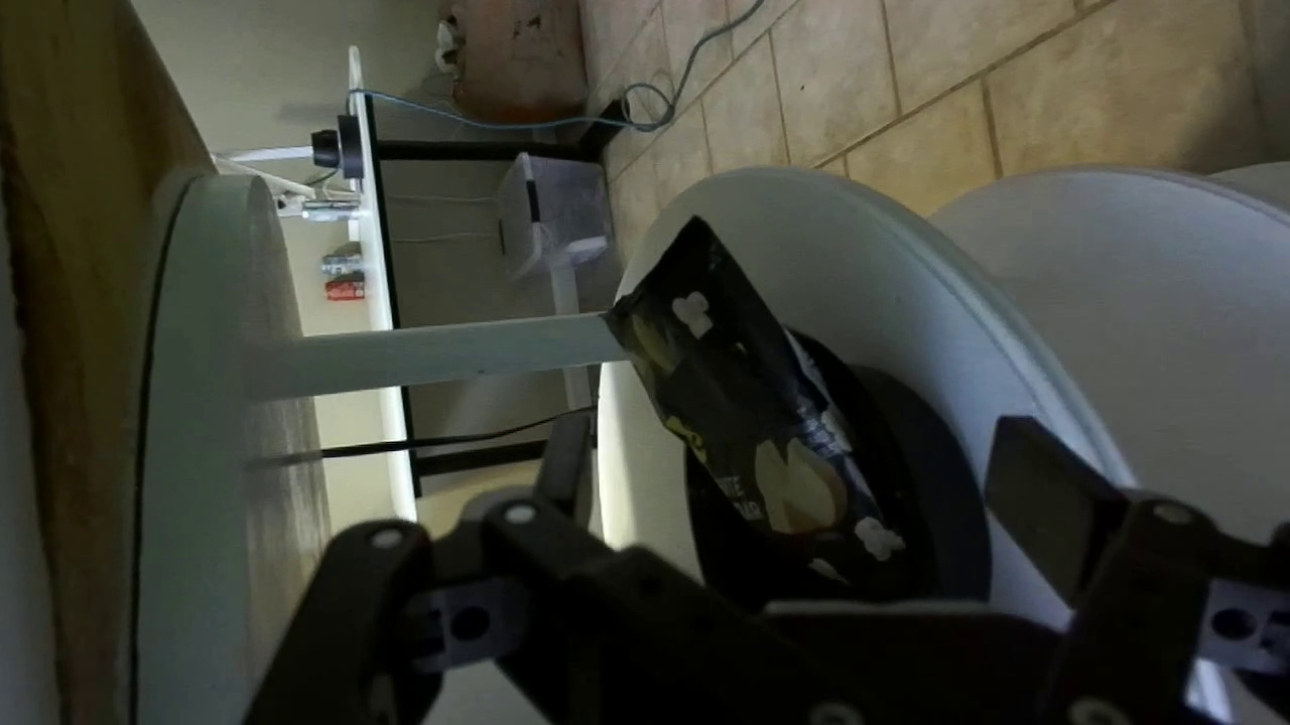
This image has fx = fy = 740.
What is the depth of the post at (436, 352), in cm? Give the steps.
Actual size ≈ 3.2 cm
Edge pixels: (434, 326), (440, 382)
Apparent size = √((440 - 434)² + (382 - 326)²) = 56 px
Distance = focal length × actual size / apparent size = 740 × 3.2 / 56 = 42.3 cm
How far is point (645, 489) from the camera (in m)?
0.61
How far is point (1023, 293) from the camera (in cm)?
57.4
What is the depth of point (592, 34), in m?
2.52
